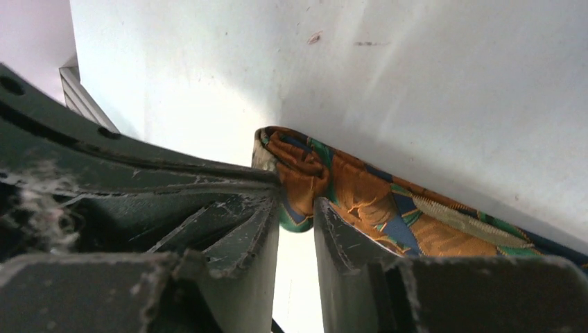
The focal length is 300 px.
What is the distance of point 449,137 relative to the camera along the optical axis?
0.133 m

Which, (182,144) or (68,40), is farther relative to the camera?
(68,40)

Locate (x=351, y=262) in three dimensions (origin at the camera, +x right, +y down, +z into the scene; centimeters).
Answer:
(1.3, 2.3, 7.1)

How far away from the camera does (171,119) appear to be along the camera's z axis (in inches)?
11.49

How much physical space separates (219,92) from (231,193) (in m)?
0.122

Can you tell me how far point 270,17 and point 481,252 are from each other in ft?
0.534

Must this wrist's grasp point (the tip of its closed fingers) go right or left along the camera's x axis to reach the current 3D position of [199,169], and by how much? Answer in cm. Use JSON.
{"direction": "left", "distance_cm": 4.2}

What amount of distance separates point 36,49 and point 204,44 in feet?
1.268

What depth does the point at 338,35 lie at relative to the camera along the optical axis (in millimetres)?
151

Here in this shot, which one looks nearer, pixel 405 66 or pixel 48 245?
pixel 48 245

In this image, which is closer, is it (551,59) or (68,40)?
(551,59)

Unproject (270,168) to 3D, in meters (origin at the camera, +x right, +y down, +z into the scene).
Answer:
(-0.014, 0.001, 0.166)

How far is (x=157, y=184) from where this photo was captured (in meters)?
0.114

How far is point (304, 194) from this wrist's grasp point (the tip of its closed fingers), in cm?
1.0

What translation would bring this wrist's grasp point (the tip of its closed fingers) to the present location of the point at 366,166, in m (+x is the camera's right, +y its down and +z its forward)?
(0.038, -0.018, 0.012)

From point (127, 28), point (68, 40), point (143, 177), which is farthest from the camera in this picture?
point (68, 40)

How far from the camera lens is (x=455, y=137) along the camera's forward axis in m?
0.131

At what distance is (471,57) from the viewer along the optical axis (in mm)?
118

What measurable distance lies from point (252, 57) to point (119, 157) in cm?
11.2

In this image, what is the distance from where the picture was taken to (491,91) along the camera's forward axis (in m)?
0.117

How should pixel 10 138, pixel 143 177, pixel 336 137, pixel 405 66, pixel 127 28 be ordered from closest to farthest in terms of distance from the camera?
pixel 10 138 < pixel 143 177 < pixel 405 66 < pixel 336 137 < pixel 127 28

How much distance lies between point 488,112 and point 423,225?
0.056 meters

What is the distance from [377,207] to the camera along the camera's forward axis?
149 millimetres

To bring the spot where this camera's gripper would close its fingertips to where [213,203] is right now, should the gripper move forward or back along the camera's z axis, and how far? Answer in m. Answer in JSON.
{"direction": "back", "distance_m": 0.018}

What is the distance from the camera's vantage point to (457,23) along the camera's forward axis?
0.117 meters

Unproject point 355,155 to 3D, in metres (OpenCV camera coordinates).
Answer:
(0.033, -0.007, 0.168)

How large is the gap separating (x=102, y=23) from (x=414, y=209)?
0.367m
